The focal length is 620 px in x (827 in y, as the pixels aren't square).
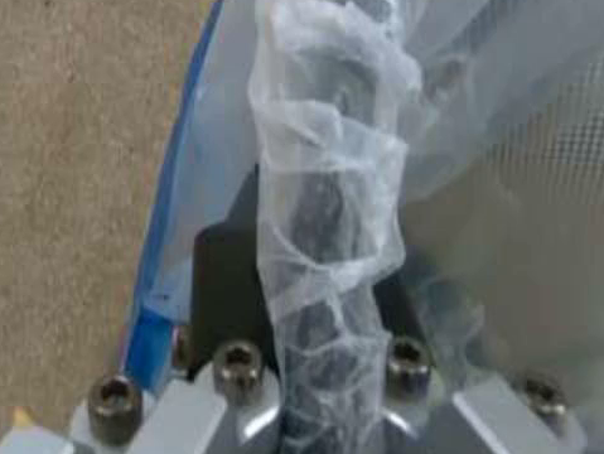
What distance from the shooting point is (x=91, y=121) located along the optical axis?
345mm

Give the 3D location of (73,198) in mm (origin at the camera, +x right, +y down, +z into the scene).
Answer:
(-129, -12, 334)

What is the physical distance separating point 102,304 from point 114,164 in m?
0.062

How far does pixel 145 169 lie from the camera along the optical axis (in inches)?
13.87

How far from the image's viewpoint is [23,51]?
1.109 ft

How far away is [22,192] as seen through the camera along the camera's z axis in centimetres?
32.5

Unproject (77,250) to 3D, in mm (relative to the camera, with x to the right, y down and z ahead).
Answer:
(-125, 10, 330)

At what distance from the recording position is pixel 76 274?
328mm

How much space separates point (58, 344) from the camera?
0.319 meters

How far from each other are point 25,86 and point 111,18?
0.060m

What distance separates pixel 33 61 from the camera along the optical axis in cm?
33.9

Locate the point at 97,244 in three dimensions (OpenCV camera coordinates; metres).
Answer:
(-0.115, 0.007, 0.335)

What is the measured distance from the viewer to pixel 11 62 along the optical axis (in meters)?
0.335

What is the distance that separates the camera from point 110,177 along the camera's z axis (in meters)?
0.344
